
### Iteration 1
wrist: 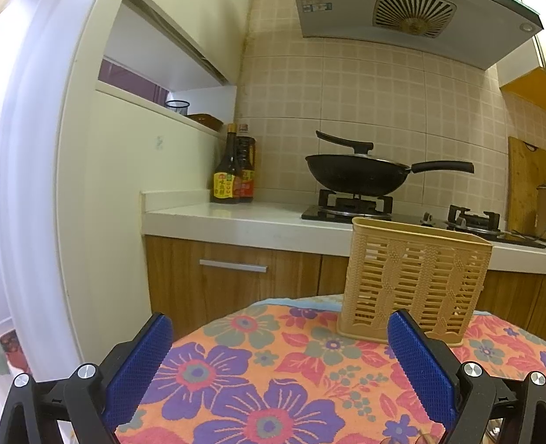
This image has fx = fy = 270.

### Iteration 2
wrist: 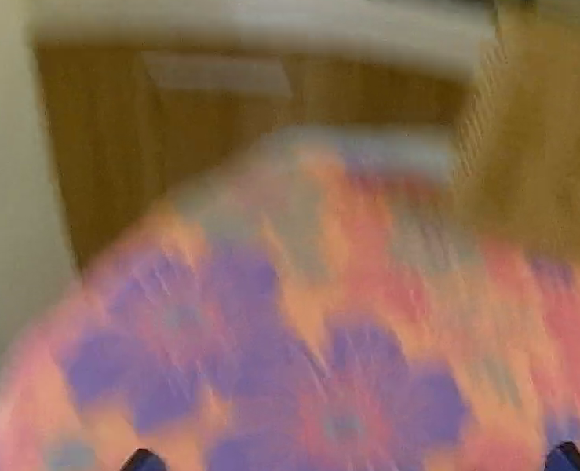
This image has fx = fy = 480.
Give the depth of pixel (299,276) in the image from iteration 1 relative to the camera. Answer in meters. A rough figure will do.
0.53
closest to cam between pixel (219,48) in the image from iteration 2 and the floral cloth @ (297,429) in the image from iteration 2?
floral cloth @ (297,429) in the image from iteration 2
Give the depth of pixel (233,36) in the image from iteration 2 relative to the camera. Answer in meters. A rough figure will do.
0.45
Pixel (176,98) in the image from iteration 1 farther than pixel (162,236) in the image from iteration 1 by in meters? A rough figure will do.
0.56
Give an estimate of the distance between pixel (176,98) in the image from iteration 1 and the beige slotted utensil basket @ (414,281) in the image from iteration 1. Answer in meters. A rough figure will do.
1.24
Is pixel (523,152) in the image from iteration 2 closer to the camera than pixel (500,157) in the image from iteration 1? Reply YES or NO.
YES
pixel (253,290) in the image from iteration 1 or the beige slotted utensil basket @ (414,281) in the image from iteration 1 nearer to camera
beige slotted utensil basket @ (414,281) in the image from iteration 1
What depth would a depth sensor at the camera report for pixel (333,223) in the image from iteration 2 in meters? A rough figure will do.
0.31
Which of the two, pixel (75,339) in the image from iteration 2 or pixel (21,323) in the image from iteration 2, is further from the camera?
pixel (21,323) in the image from iteration 2
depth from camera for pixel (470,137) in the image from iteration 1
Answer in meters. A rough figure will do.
0.92
